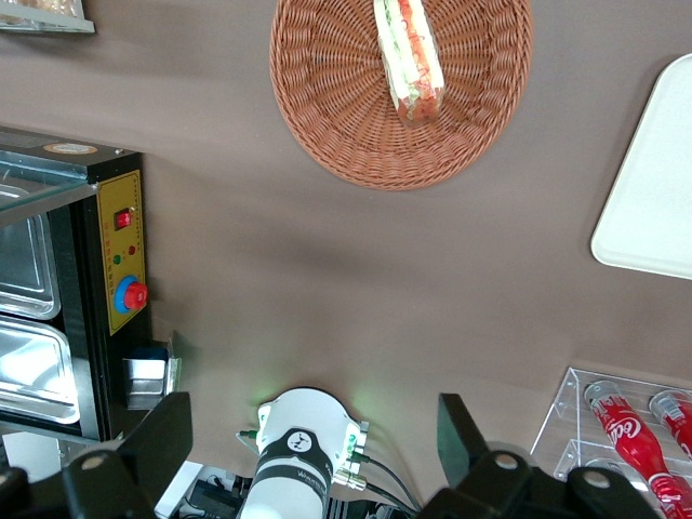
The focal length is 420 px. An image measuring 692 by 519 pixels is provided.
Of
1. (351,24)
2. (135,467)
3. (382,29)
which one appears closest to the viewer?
(135,467)

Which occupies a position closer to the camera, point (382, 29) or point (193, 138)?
point (382, 29)

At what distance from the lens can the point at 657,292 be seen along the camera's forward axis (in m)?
0.594

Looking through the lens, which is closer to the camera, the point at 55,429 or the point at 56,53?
the point at 56,53

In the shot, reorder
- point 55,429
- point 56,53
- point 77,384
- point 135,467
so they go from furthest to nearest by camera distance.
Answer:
point 55,429 > point 77,384 > point 56,53 > point 135,467

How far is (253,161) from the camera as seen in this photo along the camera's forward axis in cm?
59.2

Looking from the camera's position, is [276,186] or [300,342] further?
[300,342]

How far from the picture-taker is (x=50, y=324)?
611 millimetres

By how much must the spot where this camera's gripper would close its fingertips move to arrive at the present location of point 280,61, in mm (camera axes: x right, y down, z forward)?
(-68, -292, 326)

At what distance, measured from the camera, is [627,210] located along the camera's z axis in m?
0.553

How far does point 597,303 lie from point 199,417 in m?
0.727

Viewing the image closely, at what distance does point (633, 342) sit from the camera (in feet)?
2.071

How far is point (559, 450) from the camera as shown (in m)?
0.730

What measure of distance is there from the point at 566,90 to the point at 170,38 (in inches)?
19.78

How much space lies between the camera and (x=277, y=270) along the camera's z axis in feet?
2.160

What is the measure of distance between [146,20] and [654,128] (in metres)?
0.650

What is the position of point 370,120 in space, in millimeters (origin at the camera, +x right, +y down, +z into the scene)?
(28, -187, 540)

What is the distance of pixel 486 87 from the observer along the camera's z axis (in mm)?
505

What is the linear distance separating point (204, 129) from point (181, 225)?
0.156m

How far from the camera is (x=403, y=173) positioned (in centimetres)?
53.3

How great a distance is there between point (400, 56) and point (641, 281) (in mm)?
464

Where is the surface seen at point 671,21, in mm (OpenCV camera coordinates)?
(359, -271, 467)

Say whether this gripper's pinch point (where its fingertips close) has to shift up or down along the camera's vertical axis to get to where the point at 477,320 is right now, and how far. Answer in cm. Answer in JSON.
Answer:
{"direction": "down", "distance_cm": 3.4}

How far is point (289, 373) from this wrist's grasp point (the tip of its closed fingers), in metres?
0.599

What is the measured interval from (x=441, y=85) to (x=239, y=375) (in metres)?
0.586

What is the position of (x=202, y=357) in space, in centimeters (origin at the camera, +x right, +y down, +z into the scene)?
(-26.2, 16.5, 74.9)

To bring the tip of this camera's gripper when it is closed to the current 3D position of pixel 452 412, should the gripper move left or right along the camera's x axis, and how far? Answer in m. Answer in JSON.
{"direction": "right", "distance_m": 0.044}
